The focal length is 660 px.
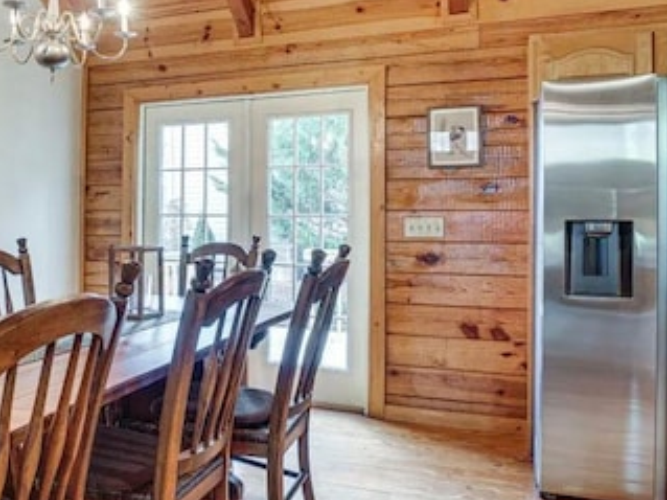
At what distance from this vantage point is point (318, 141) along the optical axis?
3.97m

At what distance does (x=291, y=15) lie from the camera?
3.92 metres

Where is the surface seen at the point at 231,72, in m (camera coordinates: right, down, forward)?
(-0.65, -1.12, 4.04)

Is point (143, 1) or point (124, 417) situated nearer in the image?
point (124, 417)

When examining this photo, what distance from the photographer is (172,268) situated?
4.28m

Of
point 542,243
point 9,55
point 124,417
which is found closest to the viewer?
point 124,417

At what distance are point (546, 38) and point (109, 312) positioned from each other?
286 centimetres

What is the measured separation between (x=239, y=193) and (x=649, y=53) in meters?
2.23

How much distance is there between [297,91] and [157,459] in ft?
9.17

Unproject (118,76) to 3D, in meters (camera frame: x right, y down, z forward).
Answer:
(-1.47, -1.19, 4.25)

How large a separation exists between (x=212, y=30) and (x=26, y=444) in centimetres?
340

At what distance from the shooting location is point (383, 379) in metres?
3.88

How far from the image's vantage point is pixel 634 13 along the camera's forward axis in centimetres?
346

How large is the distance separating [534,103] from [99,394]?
2808 millimetres

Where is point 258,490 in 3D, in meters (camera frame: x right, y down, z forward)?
(-0.33, 1.00, 2.80)

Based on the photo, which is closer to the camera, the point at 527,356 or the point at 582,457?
the point at 582,457

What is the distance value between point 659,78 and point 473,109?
101 centimetres

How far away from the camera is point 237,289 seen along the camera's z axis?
5.25 ft

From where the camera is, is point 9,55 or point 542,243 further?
point 9,55

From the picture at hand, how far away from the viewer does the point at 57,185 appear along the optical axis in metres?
4.14

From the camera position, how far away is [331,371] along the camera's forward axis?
4004 millimetres

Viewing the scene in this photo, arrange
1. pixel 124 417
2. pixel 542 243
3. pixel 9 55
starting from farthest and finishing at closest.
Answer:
pixel 9 55, pixel 542 243, pixel 124 417

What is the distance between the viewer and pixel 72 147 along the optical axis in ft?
13.9
